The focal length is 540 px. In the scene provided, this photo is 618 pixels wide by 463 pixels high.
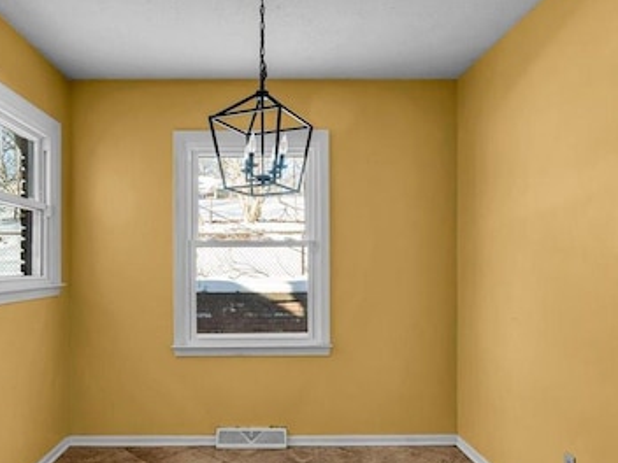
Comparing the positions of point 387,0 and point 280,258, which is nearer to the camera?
point 387,0

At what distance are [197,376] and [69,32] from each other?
2.35 m

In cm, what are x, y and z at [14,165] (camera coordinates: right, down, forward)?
(-180, -40, 318)

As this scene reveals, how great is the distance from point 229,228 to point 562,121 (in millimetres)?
2224

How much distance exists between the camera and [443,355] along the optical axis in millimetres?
3905

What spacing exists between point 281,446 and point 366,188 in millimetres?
1928

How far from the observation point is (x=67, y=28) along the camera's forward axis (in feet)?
9.79

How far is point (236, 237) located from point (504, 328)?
1.90m

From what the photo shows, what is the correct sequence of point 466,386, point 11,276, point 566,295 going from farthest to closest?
point 466,386 → point 11,276 → point 566,295

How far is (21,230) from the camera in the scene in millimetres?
3260

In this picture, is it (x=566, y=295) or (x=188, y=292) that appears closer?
(x=566, y=295)

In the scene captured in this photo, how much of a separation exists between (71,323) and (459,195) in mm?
2926

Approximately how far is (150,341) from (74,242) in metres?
0.89

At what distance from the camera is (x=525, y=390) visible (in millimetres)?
2919

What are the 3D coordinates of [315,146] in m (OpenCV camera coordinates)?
(0.03, -0.60, 3.90)

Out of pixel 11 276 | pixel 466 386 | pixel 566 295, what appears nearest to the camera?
pixel 566 295

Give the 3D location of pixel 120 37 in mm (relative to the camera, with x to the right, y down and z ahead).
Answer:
(-1098, -1113, 3114)

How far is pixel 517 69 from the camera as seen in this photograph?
10.2ft

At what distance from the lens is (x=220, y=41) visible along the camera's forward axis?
321 centimetres

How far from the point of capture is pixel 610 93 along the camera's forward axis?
2309 mm

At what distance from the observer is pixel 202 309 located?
12.7ft

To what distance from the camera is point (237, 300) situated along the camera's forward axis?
391cm

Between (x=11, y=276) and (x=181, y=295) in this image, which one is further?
(x=181, y=295)
